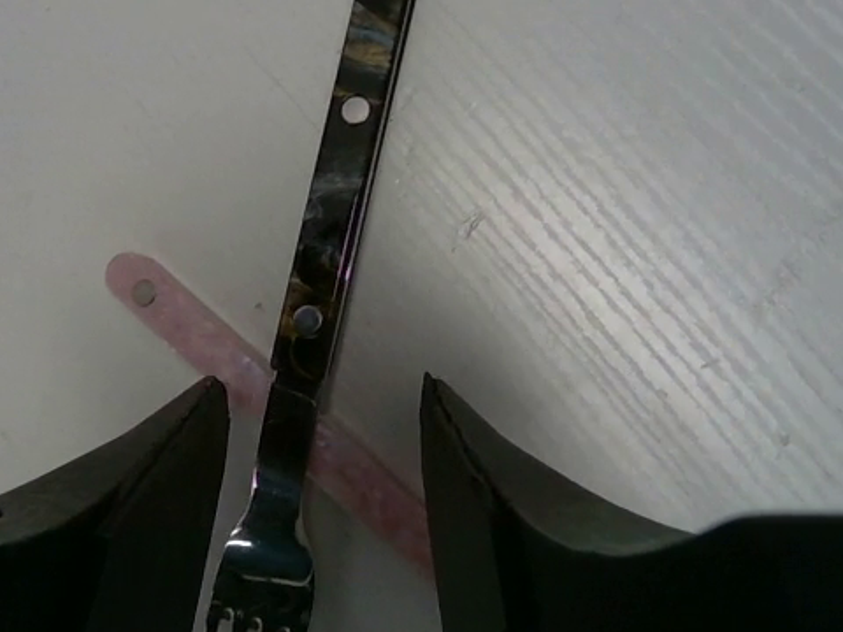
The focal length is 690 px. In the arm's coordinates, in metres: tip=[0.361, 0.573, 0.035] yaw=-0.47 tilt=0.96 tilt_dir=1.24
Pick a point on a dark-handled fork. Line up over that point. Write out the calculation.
Dark-handled fork: pixel (264, 581)
Going straight down, the gripper lands at: (323, 392)
Gap right in the image ≈ -0.013 m
Gap up in the image ≈ -0.043 m
Image right, in the arm's axes = (cos(yaw), sin(yaw)) = (cos(-0.47), sin(-0.47)) = (0.892, -0.453)
Image up, in the arm's axes = (-sin(yaw), cos(yaw)) = (0.453, 0.892)
Move = gap right × image right + gap up × image up = -0.013 × (0.892, -0.453) + (-0.043) × (0.453, 0.892) = (-0.031, -0.032) m
New position = tip + move = (0.361, 0.573) + (-0.031, -0.032) = (0.330, 0.541) m
Length of the move = √((-0.031)² + (-0.032)²) = 0.045 m
Lined up to begin with (within 0.02 m)? 0.045 ≥ 0.02, so no
